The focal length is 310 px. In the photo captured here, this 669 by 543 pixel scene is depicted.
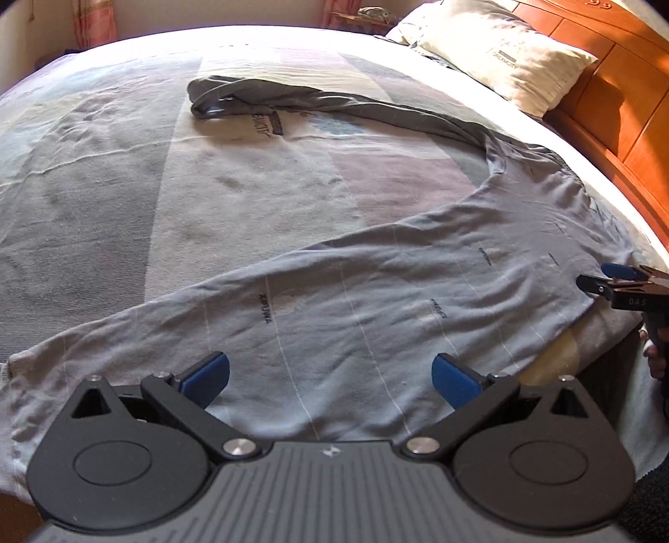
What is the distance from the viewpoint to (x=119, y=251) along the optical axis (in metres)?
0.19

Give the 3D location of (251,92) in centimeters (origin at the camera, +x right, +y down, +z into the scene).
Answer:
(-10.0, -24.1, 33.3)

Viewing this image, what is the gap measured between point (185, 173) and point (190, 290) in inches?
5.28

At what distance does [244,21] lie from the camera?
1639 mm

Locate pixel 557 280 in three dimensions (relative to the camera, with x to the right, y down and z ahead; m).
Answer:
(0.234, -0.001, 0.261)

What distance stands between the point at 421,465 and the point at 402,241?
202 millimetres

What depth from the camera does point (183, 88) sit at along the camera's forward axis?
1.279 ft

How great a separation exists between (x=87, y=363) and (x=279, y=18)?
257.7cm

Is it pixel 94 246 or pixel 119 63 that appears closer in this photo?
pixel 94 246

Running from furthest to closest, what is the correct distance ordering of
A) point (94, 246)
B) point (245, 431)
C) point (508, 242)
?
point (508, 242) > point (94, 246) > point (245, 431)

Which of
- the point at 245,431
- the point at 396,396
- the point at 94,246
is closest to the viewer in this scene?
the point at 245,431

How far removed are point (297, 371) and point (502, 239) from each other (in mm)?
237

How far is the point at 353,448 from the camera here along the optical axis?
0.06 metres

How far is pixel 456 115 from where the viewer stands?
50.2cm

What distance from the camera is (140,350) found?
0.15 m

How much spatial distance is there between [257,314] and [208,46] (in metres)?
0.84

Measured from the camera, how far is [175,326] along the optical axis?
0.545 ft

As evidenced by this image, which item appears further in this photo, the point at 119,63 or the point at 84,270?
the point at 119,63

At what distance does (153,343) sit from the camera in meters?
0.16

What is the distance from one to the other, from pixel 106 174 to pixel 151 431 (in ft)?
0.95

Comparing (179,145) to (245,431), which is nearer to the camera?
(245,431)

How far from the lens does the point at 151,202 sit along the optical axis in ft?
0.74

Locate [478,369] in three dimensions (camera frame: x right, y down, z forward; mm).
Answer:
(99, 59, 188)
